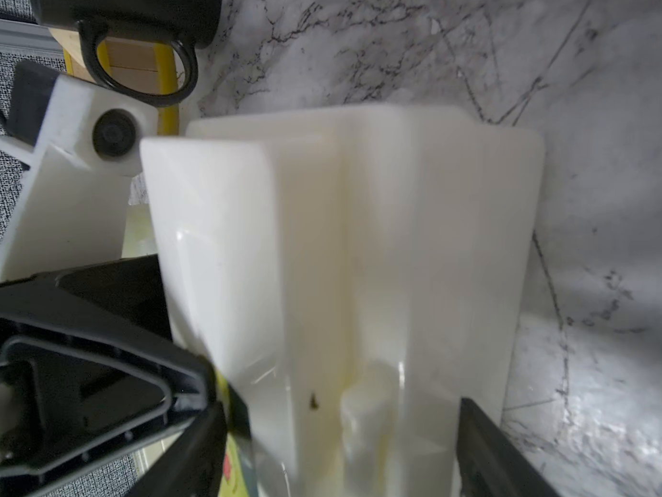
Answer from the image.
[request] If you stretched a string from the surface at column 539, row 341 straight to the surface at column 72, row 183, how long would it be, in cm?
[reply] Approximately 17.7 centimetres
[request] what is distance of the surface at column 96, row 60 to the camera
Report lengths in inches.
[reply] Approximately 7.7 inches
